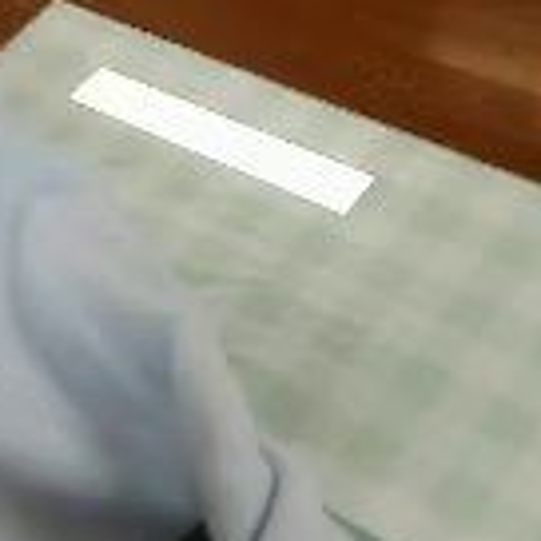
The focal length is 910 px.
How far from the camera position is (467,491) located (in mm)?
680

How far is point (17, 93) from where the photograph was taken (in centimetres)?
98.3

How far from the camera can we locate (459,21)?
0.95m

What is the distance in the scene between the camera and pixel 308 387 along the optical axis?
74.8cm

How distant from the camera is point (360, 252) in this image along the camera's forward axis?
0.82 metres

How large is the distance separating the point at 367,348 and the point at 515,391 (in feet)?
0.40

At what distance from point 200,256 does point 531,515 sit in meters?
0.36

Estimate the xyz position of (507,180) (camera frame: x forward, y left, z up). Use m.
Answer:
(0.836, -0.211, 0.079)

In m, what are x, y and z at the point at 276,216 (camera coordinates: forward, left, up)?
(0.848, -0.005, 0.049)

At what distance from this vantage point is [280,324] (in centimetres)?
78.5

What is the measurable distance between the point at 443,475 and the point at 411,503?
33mm

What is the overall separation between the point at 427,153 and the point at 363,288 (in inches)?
6.25

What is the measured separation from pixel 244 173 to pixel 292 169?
0.05 m

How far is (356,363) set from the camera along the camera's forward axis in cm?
75.4

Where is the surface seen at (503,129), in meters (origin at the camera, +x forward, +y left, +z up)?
(0.867, -0.214, 0.129)

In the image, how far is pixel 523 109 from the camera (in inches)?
34.53

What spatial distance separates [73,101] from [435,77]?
1.208 ft

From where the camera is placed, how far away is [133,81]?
0.97 m
